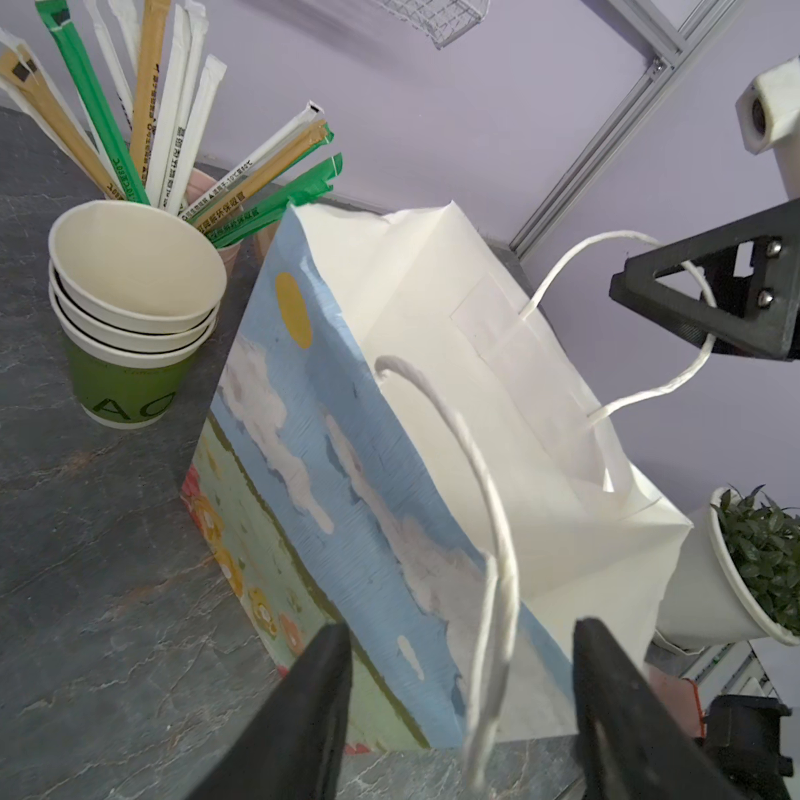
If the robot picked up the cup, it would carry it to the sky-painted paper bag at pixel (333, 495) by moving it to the right in the frame.
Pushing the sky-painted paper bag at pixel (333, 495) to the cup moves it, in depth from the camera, farther
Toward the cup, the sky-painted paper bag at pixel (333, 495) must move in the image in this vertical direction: up.
